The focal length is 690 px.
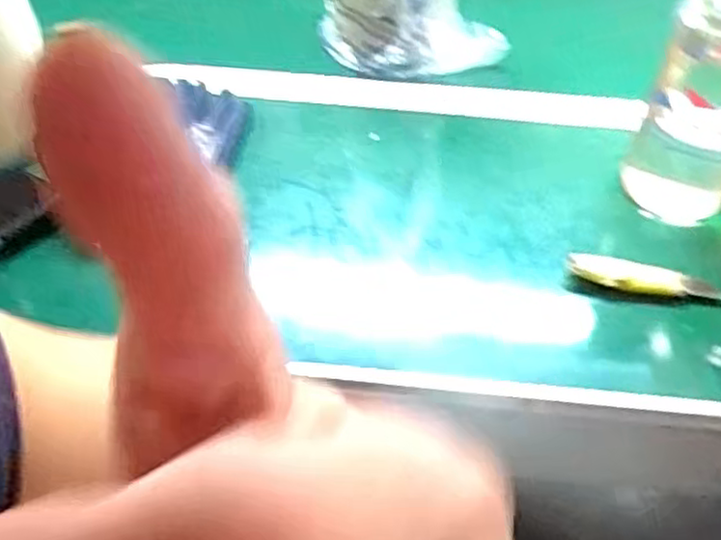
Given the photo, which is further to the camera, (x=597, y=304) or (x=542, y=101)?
(x=542, y=101)

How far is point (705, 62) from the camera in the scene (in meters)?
0.499

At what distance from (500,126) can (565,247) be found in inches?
6.51

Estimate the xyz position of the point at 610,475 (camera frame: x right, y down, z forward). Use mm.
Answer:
(206, 170, 570)

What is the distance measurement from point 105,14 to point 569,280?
115.8 cm

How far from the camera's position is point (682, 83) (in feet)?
1.710

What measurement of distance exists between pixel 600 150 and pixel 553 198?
3.10 inches

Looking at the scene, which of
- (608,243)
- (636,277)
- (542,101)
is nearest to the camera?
(636,277)

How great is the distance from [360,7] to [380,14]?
0.097 feet

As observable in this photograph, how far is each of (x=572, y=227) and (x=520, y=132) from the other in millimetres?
129

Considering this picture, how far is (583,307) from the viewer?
0.530m

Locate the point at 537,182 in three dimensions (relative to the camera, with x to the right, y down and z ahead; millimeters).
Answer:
(154, -76, 597)

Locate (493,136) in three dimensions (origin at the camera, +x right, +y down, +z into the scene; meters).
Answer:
(0.128, -0.128, 0.658)

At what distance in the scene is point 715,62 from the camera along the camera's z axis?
498 millimetres

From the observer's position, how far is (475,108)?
680 mm

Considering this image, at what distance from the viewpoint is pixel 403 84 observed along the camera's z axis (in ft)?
2.297

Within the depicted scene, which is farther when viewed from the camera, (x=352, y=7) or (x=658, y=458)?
(x=352, y=7)

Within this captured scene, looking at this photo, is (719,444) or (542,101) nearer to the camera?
(719,444)

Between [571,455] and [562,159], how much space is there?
25.5 centimetres

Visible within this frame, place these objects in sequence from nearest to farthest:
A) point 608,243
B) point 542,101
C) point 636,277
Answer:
1. point 636,277
2. point 608,243
3. point 542,101

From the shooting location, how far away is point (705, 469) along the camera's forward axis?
21.89 inches

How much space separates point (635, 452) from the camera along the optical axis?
0.553 meters

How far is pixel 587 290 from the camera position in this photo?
20.55 inches
